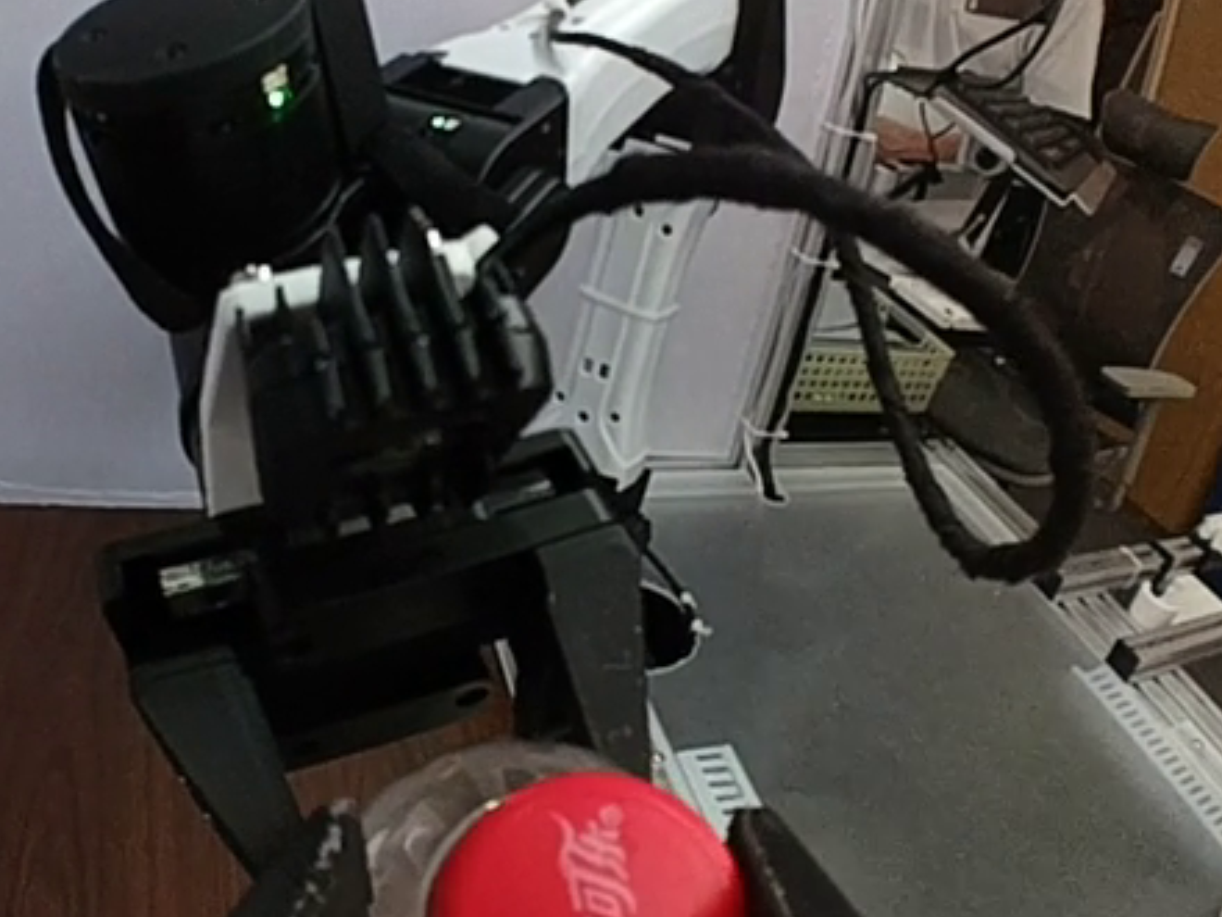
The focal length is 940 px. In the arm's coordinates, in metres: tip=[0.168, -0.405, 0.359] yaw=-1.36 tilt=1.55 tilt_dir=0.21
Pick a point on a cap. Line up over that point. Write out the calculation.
Cap: at (587, 893)
Going straight down, the gripper lands at: (545, 853)
Error right in the picture: about 0.002 m
Error up in the picture: about -0.014 m
Picture right, in the arm's axes = (cos(yaw), sin(yaw)) = (cos(-1.36), sin(-1.36)) = (0.209, -0.978)
Picture up, in the arm's axes = (-sin(yaw), cos(yaw)) = (0.978, 0.209)
Move = error right * picture right + error up * picture up = 0.002 * (0.209, -0.978) + (-0.014) * (0.978, 0.209) = (-0.013, -0.005) m
Goal = tip + move = (0.168, -0.405) + (-0.013, -0.005) = (0.155, -0.410) m
Length of the move = sqrt((-0.013)^2 + (-0.005)^2) = 0.014 m
Lined up before moving (within 0.02 m)? 0.014 < 0.02, so yes
